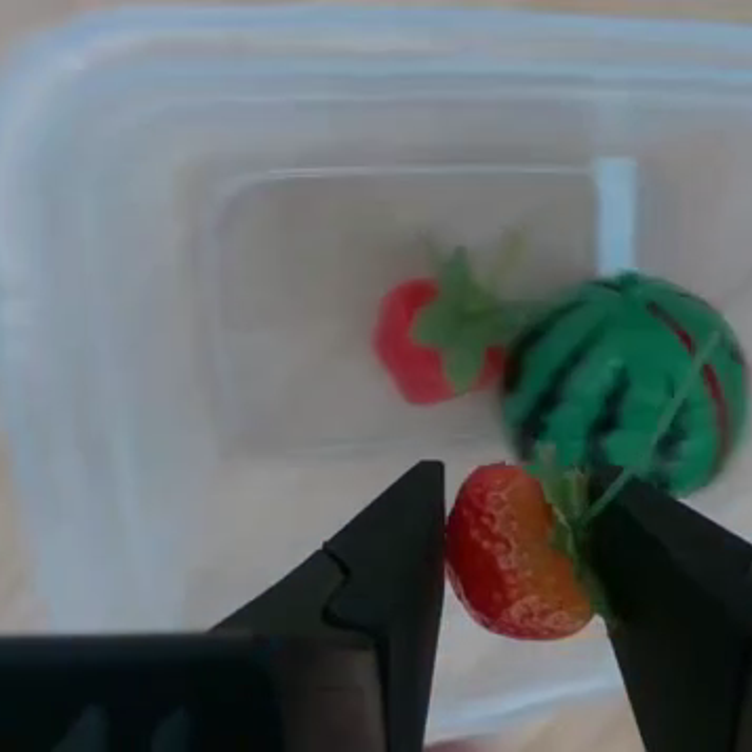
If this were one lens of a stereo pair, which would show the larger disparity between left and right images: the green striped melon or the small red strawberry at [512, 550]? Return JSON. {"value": "the small red strawberry"}
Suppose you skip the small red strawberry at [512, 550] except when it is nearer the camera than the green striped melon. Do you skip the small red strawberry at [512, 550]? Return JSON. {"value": "no"}
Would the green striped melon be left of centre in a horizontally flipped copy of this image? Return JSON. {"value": "yes"}
